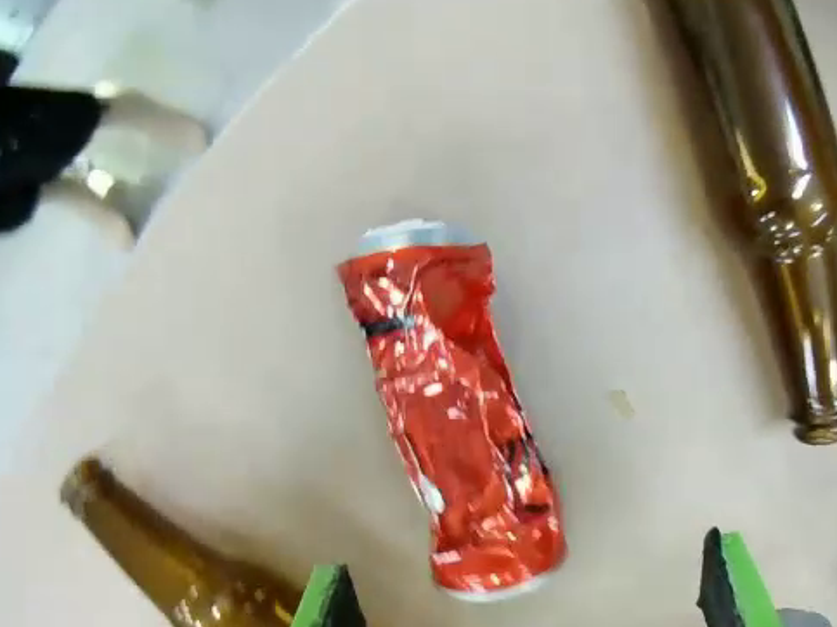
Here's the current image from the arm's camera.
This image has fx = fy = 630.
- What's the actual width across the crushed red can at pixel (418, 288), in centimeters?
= 4.3
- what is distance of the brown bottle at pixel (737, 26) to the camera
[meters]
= 0.172
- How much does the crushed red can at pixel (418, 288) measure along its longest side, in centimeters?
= 12.6
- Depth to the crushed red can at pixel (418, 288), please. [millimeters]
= 192
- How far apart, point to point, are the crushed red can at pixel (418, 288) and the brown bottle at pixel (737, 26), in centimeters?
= 13.8
